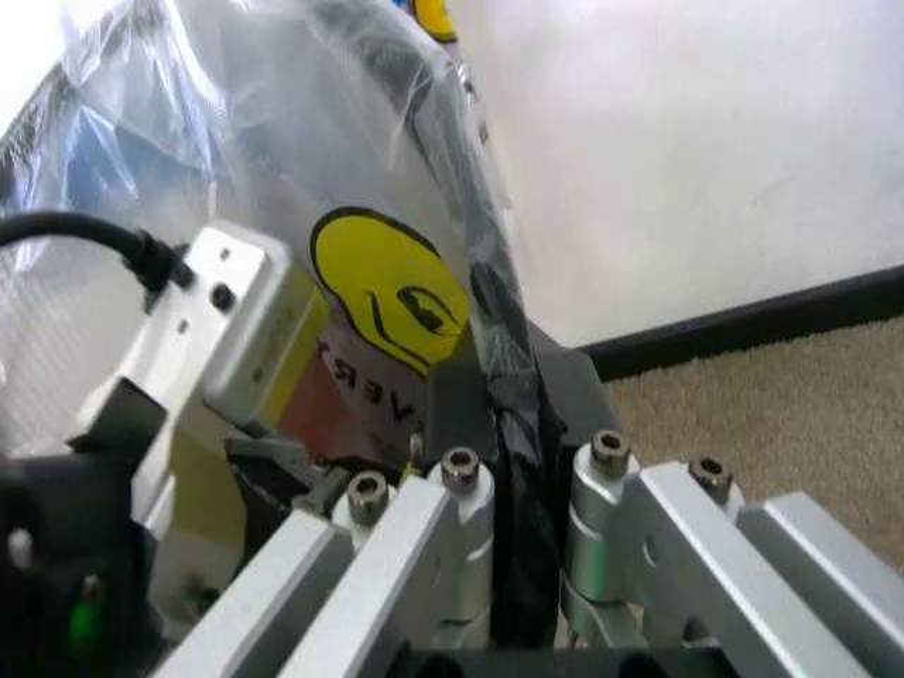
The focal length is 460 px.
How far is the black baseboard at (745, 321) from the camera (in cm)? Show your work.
True size ≈ 4.4 cm
Edges: (742, 307), (752, 346)
Size in the image = √((752 − 742)² + (346 − 307)²) = 40 px
Distance = focal length × true size / size in the image = 460 × 4.4 / 40 = 50.6 cm
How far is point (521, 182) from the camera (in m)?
0.423
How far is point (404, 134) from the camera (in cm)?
10.9
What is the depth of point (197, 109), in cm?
13.8
